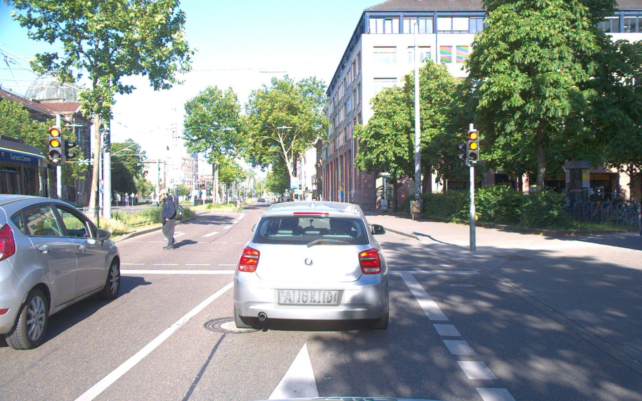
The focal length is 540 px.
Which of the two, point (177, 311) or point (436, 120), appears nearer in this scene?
point (177, 311)

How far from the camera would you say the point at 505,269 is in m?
11.5

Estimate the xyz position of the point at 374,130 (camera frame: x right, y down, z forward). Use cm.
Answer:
(323, -427, 3622)

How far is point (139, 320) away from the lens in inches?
253

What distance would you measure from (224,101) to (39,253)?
55684 mm

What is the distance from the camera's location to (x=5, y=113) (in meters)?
63.0

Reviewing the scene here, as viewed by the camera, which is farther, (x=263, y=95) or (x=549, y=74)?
(x=263, y=95)

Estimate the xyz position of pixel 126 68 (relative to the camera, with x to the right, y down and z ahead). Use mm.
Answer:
(-6866, -4241, 18590)

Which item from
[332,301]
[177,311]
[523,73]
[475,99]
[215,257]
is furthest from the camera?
[475,99]

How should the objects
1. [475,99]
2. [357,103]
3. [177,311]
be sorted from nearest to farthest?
[177,311] < [475,99] < [357,103]

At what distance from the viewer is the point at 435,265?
12.3m

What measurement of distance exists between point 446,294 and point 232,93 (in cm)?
5760

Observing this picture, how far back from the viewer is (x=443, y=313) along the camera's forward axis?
274 inches

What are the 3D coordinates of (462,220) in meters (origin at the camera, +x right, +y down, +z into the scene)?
(6.98, 1.11, 27.68)

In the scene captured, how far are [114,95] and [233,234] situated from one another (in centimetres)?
681

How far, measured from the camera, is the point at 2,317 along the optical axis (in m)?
4.81

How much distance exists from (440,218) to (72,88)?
20051mm

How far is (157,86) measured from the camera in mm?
19374

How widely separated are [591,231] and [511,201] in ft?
15.4

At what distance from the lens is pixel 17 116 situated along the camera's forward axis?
6405 cm

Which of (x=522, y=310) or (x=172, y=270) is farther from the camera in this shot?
(x=172, y=270)

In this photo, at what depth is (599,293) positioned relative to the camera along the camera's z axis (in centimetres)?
834

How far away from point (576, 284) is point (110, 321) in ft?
24.1
